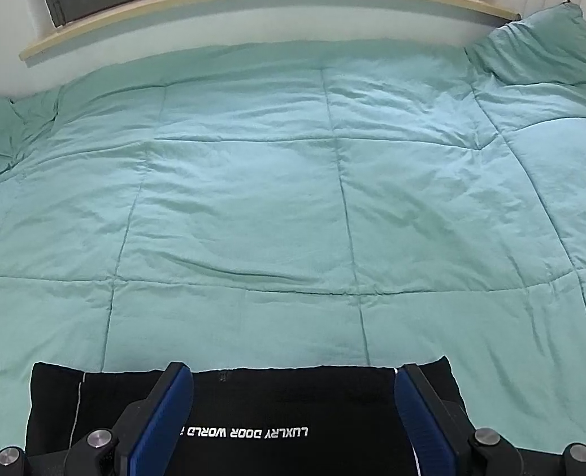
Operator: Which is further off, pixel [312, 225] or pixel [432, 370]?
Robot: Pixel [312, 225] is farther.
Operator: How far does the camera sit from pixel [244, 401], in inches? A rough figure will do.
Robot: Around 12 inches.
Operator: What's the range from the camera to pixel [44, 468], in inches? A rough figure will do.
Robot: About 2 inches.
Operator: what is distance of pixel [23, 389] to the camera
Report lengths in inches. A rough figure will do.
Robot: The camera is 14 inches from pixel [23, 389].
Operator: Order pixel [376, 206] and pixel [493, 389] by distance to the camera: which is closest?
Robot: Pixel [493, 389] is the nearer one.
